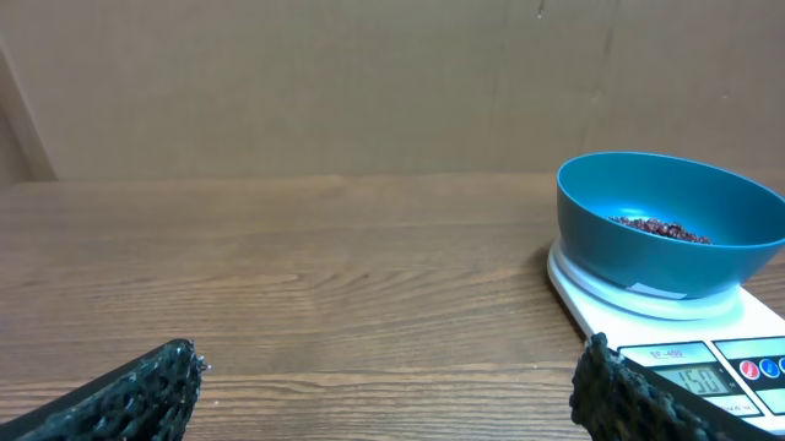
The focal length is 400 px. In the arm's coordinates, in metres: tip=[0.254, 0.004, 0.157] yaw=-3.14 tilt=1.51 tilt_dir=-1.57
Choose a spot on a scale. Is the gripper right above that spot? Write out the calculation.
Scale: at (699, 366)
Spot straight below the gripper: below the image
Offset right in the image ≈ 0.214 m
Offset up in the image ≈ 0.124 m
Image right, in the arm's axes = (cos(yaw), sin(yaw)) = (cos(-3.14), sin(-3.14)) = (-1.000, -0.002)
Image up, in the arm's axes = (-sin(yaw), cos(yaw)) = (0.002, -1.000)
Move = offset right × image right + offset up × image up = 0.214 × (-1.000, -0.002) + 0.124 × (0.002, -1.000) = (-0.214, -0.124) m
Goal = tip + move = (0.254, 0.004) + (-0.214, -0.124) = (0.040, -0.120) m
Distance to move = √((-0.214)² + (-0.124)²) = 0.247 m
Lined up (within 0.02 m)? 0.247 ≥ 0.02, so no
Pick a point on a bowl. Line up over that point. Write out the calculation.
Bowl: at (665, 226)
Spot straight below the gripper: below the image
Offset right in the image ≈ 0.261 m
Offset up in the image ≈ 0.265 m
Image right, in the arm's axes = (cos(yaw), sin(yaw)) = (cos(-3.14), sin(-3.14)) = (-1.000, -0.002)
Image up, in the arm's axes = (-sin(yaw), cos(yaw)) = (0.002, -1.000)
Move = offset right × image right + offset up × image up = 0.261 × (-1.000, -0.002) + 0.265 × (0.002, -1.000) = (-0.260, -0.266) m
Goal = tip + move = (0.254, 0.004) + (-0.260, -0.266) = (-0.006, -0.262) m
Distance to move = √((-0.260)² + (-0.266)²) = 0.372 m
Lined up to begin with (within 0.02 m)? 0.372 ≥ 0.02, so no
